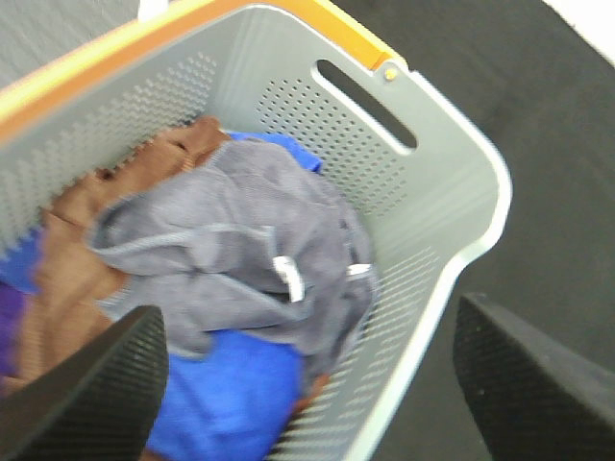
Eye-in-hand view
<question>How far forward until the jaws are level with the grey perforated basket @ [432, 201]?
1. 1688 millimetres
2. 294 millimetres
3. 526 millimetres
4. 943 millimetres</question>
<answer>2</answer>
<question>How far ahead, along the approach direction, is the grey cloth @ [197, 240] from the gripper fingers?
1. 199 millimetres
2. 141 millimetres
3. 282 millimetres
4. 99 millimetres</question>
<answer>1</answer>
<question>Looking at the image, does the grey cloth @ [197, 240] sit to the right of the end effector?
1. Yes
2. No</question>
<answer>2</answer>
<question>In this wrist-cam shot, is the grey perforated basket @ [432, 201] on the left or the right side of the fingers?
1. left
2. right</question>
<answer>2</answer>
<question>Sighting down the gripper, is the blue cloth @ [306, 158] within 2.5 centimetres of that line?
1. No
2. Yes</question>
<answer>1</answer>
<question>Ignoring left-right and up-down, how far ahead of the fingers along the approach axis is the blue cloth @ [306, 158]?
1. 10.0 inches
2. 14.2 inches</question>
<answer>2</answer>
